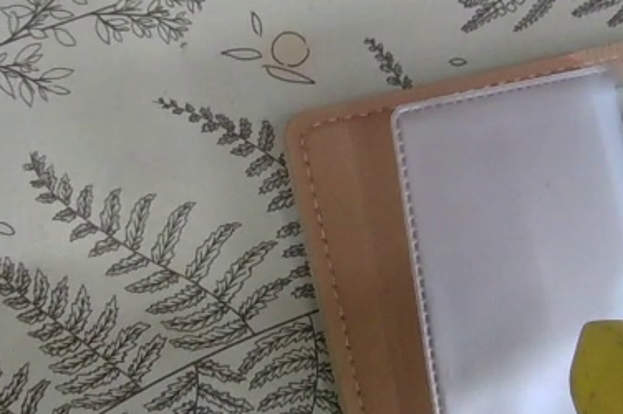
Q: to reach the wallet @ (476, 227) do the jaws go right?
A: Yes.
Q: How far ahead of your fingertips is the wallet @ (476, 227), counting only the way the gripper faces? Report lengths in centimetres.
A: About 3.3 centimetres, forward only.
